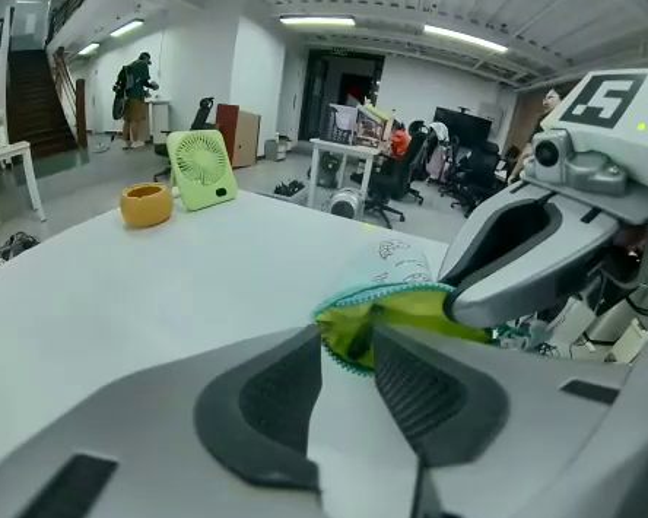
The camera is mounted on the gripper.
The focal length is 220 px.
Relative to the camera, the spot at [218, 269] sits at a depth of 0.296m.
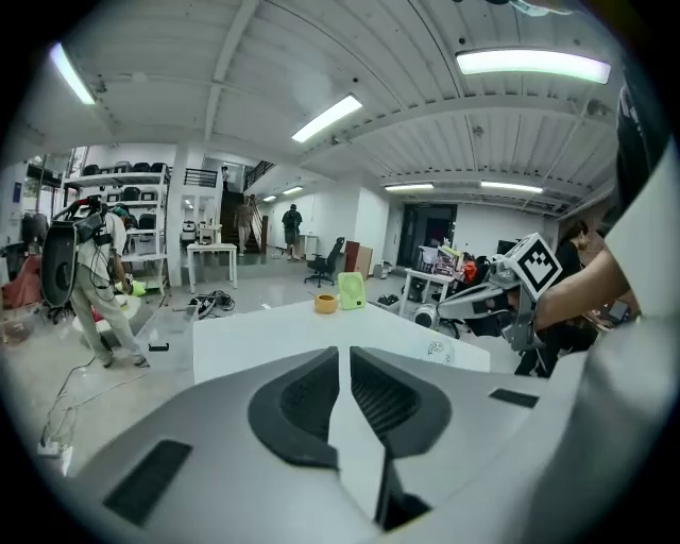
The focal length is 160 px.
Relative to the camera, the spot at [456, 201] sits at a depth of 3.871m.
